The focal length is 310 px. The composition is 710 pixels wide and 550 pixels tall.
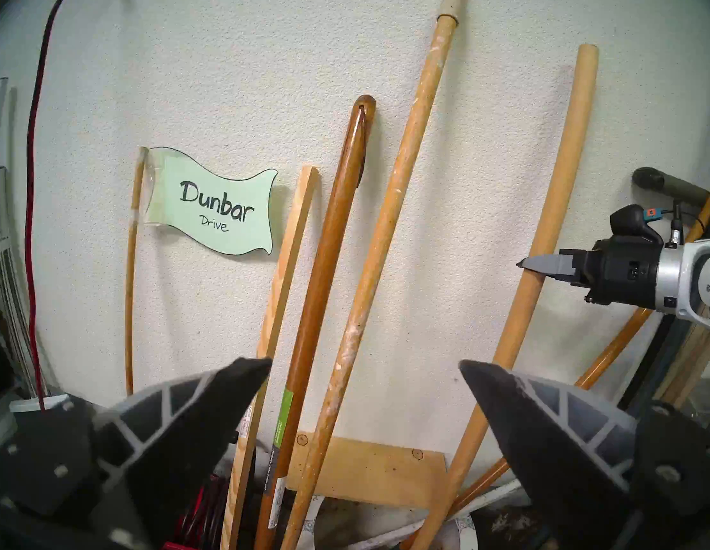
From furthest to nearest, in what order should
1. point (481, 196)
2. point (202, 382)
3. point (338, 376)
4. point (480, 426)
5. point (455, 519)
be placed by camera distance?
point (455, 519) > point (481, 196) > point (480, 426) > point (338, 376) > point (202, 382)

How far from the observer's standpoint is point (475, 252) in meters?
0.506

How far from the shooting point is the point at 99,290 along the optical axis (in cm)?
59.1

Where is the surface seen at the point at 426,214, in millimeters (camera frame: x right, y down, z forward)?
(113, -97, 487)

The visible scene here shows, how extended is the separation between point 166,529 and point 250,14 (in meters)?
0.553

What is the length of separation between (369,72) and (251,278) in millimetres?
379

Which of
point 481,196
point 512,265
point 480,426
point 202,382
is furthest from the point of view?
point 512,265

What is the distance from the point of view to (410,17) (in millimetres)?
382

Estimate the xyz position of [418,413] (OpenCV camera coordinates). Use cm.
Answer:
(13.8, 30.2, 65.6)

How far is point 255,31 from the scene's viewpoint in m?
0.400

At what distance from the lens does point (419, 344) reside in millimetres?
585

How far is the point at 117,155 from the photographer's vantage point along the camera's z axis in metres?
0.480

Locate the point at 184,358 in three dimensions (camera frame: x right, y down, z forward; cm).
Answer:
(-36.7, 17.8, 64.0)

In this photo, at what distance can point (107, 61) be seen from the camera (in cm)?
41.8

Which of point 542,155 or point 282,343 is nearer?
point 542,155

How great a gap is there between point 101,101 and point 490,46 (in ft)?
2.032

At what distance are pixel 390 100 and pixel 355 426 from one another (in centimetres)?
64.9

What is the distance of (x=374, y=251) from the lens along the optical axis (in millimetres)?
380

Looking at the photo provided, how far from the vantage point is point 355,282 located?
0.541 m

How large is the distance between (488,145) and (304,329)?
0.378m

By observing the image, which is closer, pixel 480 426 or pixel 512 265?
pixel 480 426

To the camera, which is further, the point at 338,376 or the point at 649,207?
the point at 649,207

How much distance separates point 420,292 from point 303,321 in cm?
22.1
